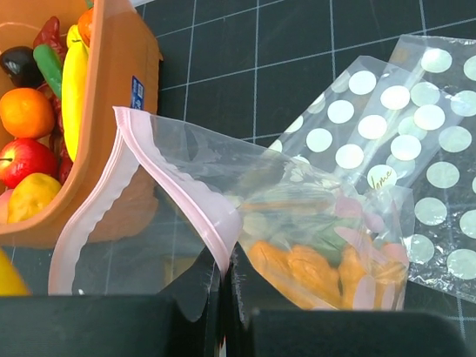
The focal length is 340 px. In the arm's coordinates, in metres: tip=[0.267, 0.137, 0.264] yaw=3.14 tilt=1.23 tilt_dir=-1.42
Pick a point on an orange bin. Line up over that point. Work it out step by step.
Orange bin: pixel (124, 52)
Going straight down, the gripper lands at: (319, 292)
Offset right in the picture ~ -0.191 m
Offset up in the picture ~ 0.284 m
Picture right, in the arm's axes = (cos(yaw), sin(yaw)) = (cos(3.14), sin(3.14)) = (-1.000, 0.002)
Picture up, in the arm's axes = (-sin(yaw), cos(yaw)) = (-0.002, -1.000)
Move = offset right * picture right + offset up * picture up = -0.191 * (-1.000, 0.002) + 0.284 * (-0.002, -1.000) = (0.190, -0.284) m
Target = tip + move = (0.267, 0.137) + (0.190, -0.284) = (0.457, -0.147) m
Length of the move = sqrt(0.190**2 + (-0.284)**2) = 0.342 m
Already lined up (within 0.02 m)? 0.342 >= 0.02, so no
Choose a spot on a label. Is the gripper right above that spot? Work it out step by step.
Label: pixel (137, 90)
Going straight down, the gripper lands at: (319, 292)
Offset right in the picture ~ -0.196 m
Offset up in the picture ~ 0.254 m
Picture right, in the arm's axes = (cos(yaw), sin(yaw)) = (cos(3.14), sin(3.14)) = (-1.000, 0.002)
Picture up, in the arm's axes = (-sin(yaw), cos(yaw)) = (-0.002, -1.000)
Move = offset right * picture right + offset up * picture up = -0.196 * (-1.000, 0.002) + 0.254 * (-0.002, -1.000) = (0.195, -0.254) m
Target = tip + move = (0.267, 0.137) + (0.195, -0.254) = (0.462, -0.117) m
Length of the move = sqrt(0.195**2 + (-0.254)**2) = 0.320 m
Lined up (within 0.02 m)? 0.320 >= 0.02, so no
